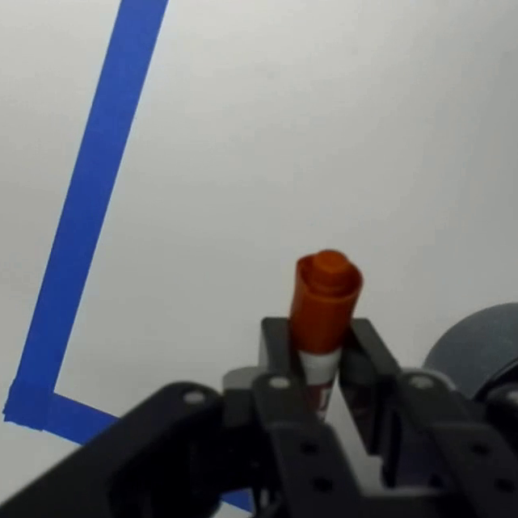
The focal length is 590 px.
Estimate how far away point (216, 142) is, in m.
0.297
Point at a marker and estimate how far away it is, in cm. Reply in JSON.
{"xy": [326, 292], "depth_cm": 15.5}
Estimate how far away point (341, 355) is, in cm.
16.8
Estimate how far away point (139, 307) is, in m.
0.320
